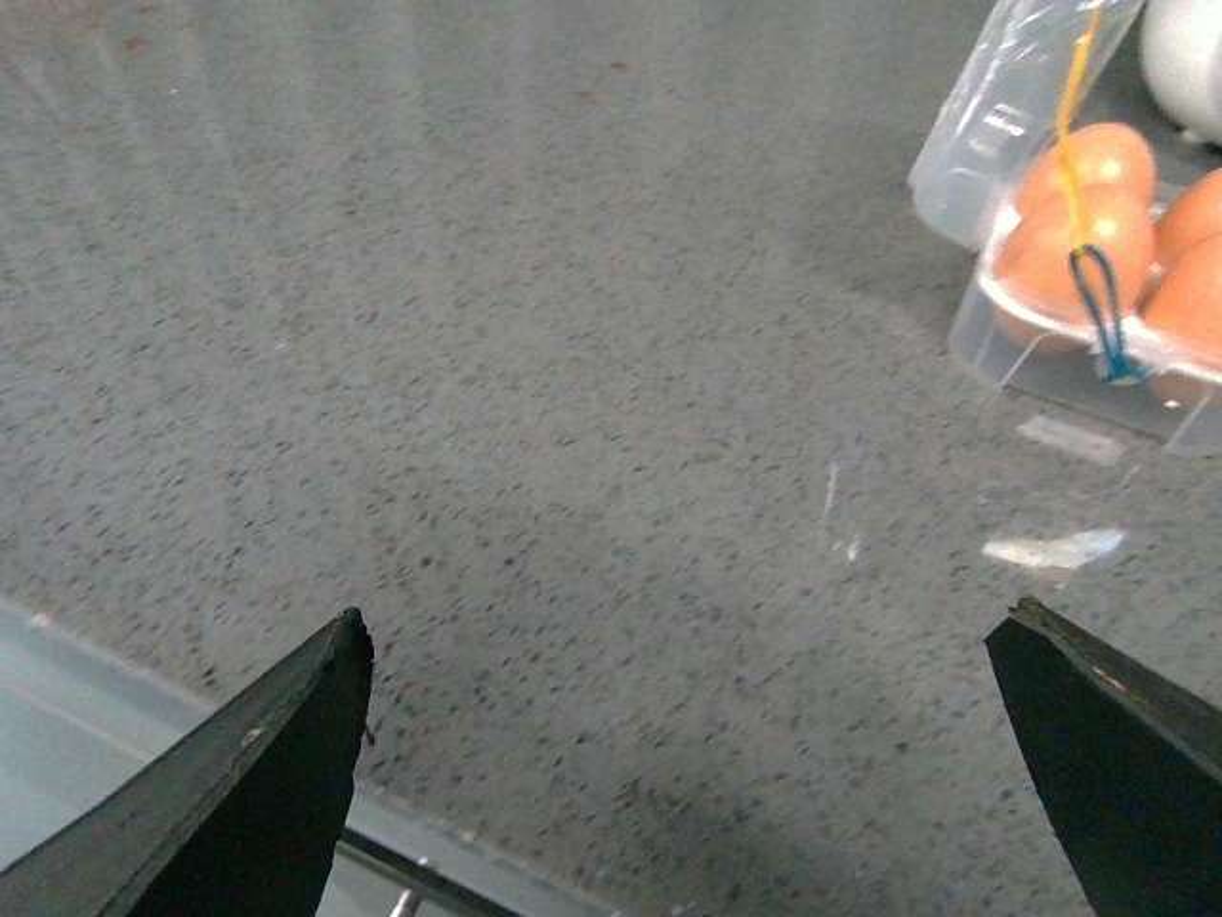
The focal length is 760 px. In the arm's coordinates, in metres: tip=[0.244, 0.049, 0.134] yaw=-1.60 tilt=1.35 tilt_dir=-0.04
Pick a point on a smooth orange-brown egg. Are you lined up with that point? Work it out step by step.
Smooth orange-brown egg: at (1114, 153)
Where the gripper would land if lowered vertically: (623, 862)
Error right in the picture ≈ 0.156 m
Error up in the picture ≈ 0.194 m
Picture right, in the arm's axes = (cos(yaw), sin(yaw)) = (cos(-1.60), sin(-1.60)) = (-0.029, -1.000)
Picture up, in the arm's axes = (-sin(yaw), cos(yaw)) = (1.000, -0.029)
Move = error right × picture right + error up × picture up = 0.156 × (-0.029, -1.000) + 0.194 × (1.000, -0.029) = (0.189, -0.162) m
Target = tip + move = (0.244, 0.049) + (0.189, -0.162) = (0.433, -0.113) m
Length of the move = √(0.189² + (-0.162)²) = 0.249 m
Lined up (within 0.02 m)? 0.249 ≥ 0.02, so no
